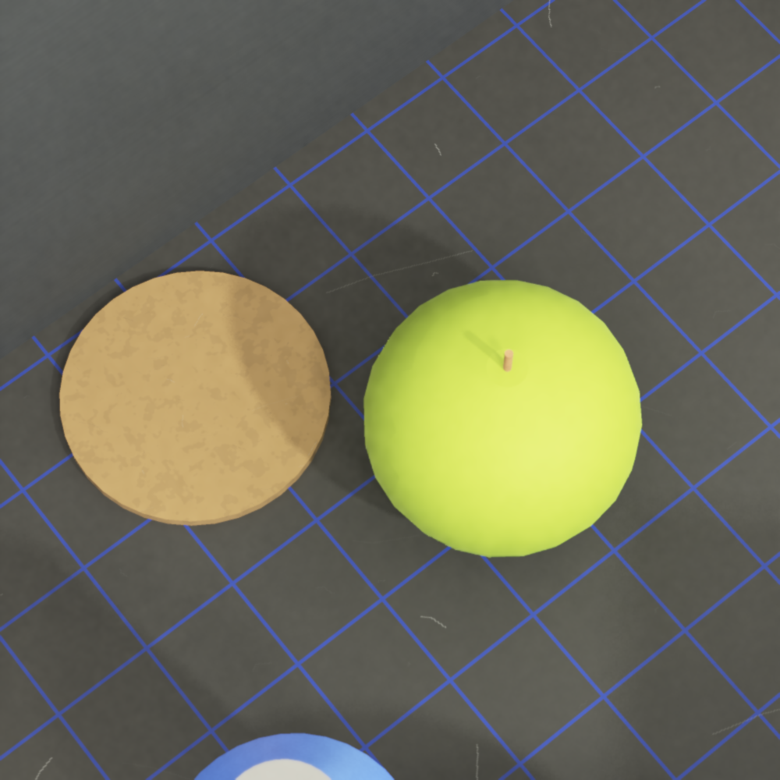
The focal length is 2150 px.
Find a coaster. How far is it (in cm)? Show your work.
Position in the image: (195, 398)
Endpoints: (63, 431), (327, 365)
Apparent size = sqrt((327 - 63)^2 + (431 - 365)^2) = 272 px
Actual size: about 8.6 cm
Distance from the camera = focal length * actual size / apparent size = 2150 * 8.6 / 272 = 68.0 cm
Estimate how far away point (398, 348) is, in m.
0.628
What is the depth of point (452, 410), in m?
0.609
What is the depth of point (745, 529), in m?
0.672
